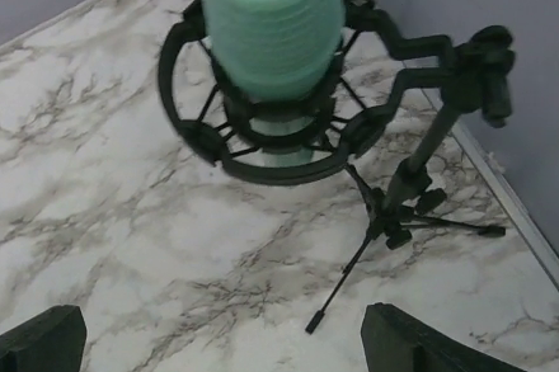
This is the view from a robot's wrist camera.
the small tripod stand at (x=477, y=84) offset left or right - Right 10.0 centimeters
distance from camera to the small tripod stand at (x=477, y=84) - 19.7 centimeters
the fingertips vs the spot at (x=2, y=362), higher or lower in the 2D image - Higher
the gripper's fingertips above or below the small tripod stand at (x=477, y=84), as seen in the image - Below
